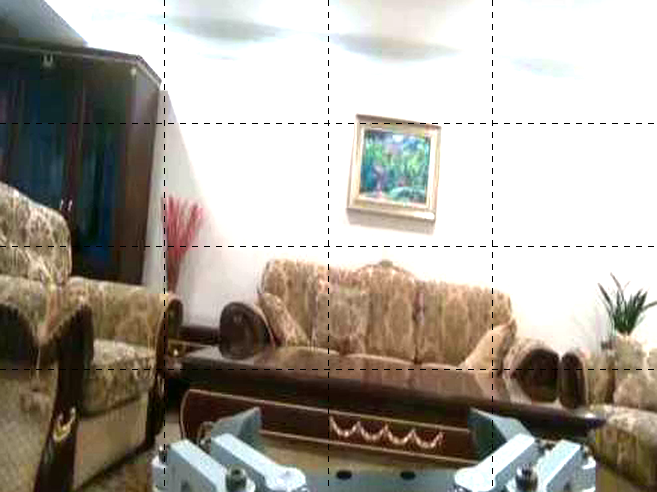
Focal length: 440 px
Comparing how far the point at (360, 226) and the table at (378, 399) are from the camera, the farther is the point at (360, 226).
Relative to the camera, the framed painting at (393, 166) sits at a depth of 380 cm.
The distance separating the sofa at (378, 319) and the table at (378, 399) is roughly 172 cm.
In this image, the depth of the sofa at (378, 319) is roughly 338 cm.
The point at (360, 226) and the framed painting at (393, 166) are 48 cm apart.
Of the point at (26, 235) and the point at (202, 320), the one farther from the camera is the point at (202, 320).
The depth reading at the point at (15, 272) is 199 cm.
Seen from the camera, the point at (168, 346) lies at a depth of 263 cm.
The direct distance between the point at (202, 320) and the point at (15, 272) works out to 157 cm.
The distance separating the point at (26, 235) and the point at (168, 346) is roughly 85 cm.
